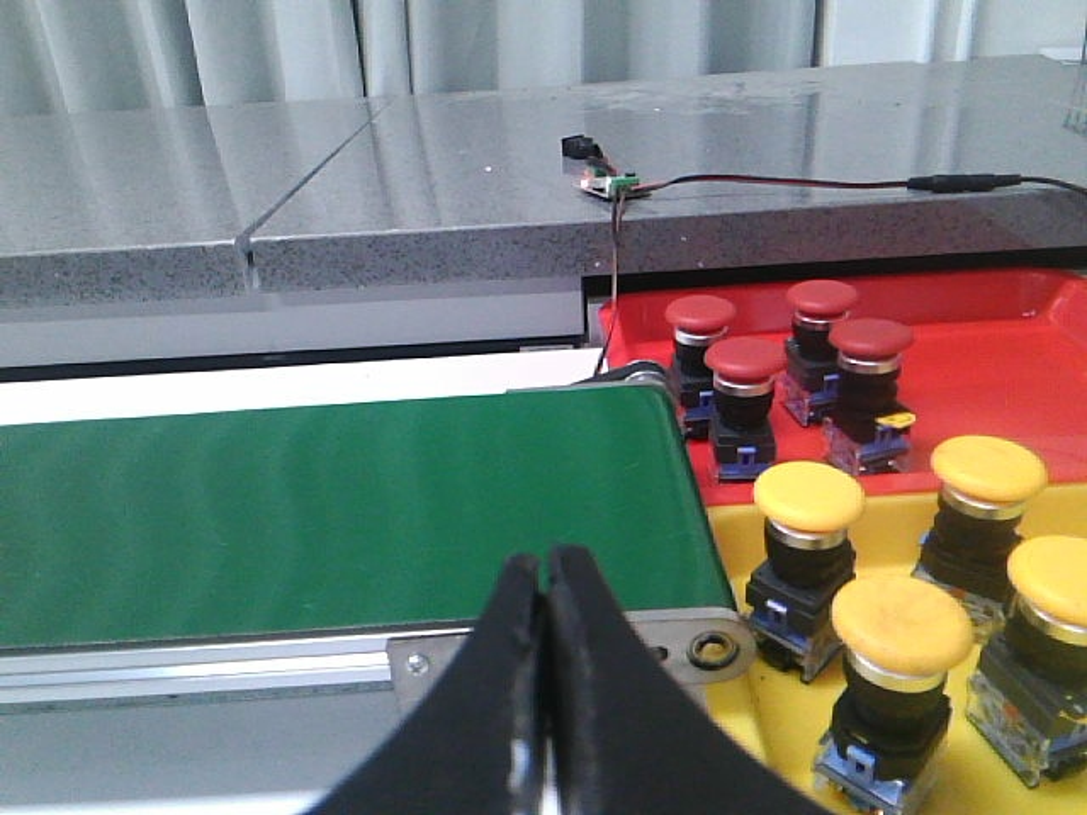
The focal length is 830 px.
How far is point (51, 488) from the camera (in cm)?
34.7
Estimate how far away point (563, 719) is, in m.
0.087
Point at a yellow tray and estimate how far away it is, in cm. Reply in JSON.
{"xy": [775, 713], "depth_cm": 30.9}
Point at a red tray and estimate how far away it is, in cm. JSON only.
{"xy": [994, 365], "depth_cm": 52.5}
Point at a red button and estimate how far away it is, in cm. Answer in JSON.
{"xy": [741, 360], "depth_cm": 39.0}
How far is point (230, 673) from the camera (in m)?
0.264
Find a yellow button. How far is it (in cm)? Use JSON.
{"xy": [809, 496], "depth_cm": 29.4}
